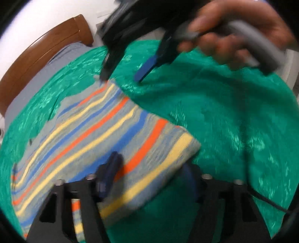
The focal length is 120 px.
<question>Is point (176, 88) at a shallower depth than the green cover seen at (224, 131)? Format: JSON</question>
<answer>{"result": false}</answer>
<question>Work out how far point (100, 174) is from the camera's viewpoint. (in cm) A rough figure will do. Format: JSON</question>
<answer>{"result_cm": 8}</answer>
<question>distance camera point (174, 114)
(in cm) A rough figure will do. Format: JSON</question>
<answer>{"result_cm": 15}</answer>
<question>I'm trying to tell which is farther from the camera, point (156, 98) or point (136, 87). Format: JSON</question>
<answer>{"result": "point (136, 87)"}</answer>
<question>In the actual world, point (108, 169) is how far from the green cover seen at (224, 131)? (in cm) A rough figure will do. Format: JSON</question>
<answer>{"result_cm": 13}</answer>
